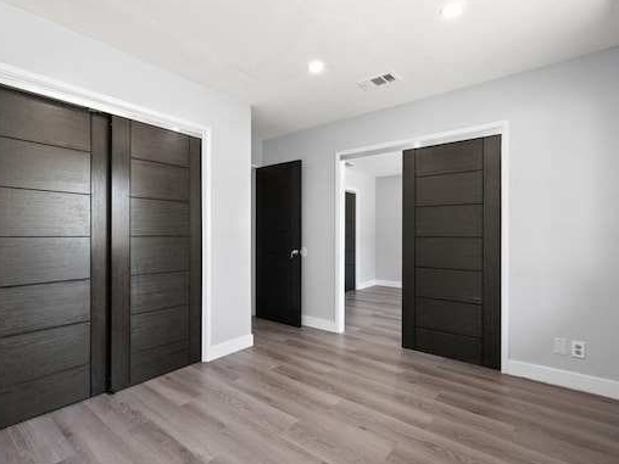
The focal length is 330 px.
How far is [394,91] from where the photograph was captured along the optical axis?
11.1 ft

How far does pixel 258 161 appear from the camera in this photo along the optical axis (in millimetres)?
4971

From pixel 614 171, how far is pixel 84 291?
13.1ft

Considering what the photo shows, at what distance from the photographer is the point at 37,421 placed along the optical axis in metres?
1.96

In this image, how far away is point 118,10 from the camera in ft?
6.45

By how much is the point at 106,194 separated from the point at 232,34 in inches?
58.0

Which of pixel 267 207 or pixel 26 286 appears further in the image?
pixel 267 207

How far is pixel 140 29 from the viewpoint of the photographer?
7.12ft

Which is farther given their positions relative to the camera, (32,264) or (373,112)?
(373,112)

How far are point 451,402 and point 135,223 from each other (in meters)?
2.73

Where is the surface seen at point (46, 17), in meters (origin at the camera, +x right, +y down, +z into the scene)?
(-1.69, -1.38, 1.99)

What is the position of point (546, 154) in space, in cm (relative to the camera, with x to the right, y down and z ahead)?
(192, -64, 295)

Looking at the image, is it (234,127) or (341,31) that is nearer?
(341,31)

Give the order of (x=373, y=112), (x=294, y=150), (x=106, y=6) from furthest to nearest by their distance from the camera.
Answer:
(x=294, y=150)
(x=373, y=112)
(x=106, y=6)

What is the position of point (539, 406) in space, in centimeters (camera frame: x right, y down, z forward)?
(160, 123, 253)

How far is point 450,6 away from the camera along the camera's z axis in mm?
2113

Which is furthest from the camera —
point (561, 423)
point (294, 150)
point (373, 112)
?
point (294, 150)

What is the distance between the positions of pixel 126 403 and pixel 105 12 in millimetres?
2619

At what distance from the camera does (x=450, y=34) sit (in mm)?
2424

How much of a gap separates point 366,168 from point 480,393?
5055 millimetres

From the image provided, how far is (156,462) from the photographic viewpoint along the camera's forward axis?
66.6 inches

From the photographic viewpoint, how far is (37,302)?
6.58 ft

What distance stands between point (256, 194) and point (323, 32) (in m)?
2.74
